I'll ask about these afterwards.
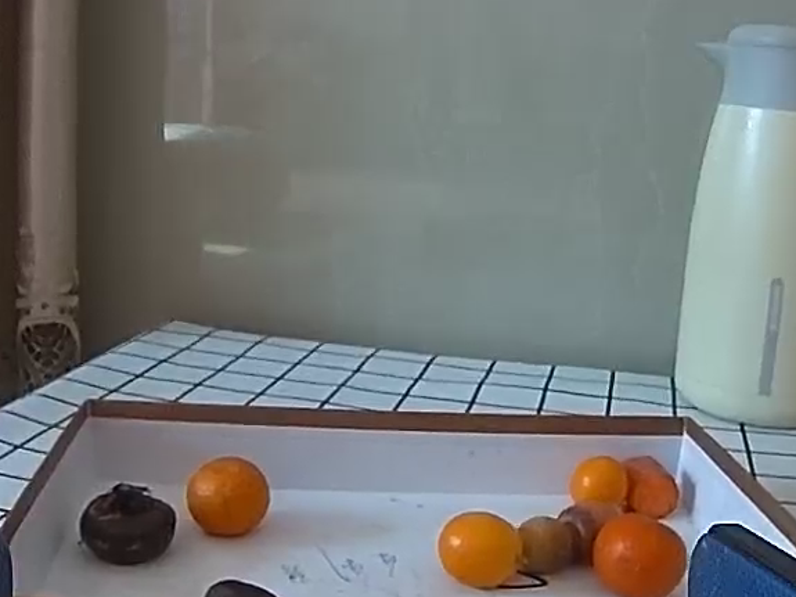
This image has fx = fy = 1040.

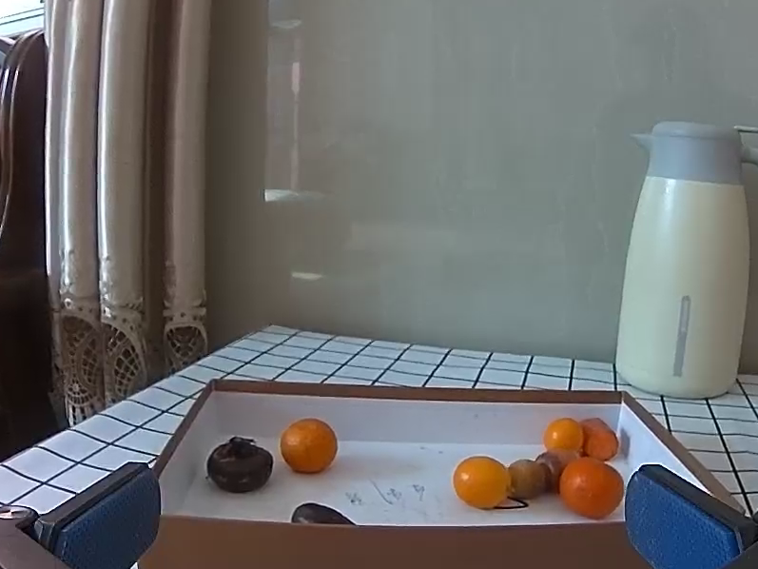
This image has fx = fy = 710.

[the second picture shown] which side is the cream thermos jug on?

Right

